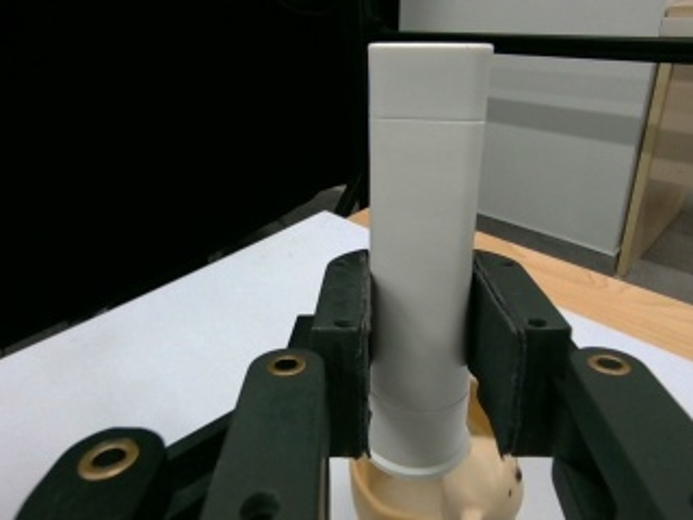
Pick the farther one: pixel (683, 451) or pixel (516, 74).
pixel (516, 74)
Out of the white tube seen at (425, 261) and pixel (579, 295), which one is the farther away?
pixel (579, 295)
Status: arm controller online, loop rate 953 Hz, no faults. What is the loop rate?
953 Hz
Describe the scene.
Two dark gripper fingers with brass-coloured fittings hold a plain white item upright above a white surface. A cream-and-tan object with small dark spots sits behind its lower end. Further back are a light wood edge, a pale grey panel and a large black area on the left.
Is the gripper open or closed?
Closed around an object
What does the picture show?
A dark robotic gripper holds a tall white tube-like object over a white surface, with a cream-and-tan object behind it.
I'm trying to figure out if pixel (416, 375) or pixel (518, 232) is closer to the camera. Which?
pixel (416, 375)
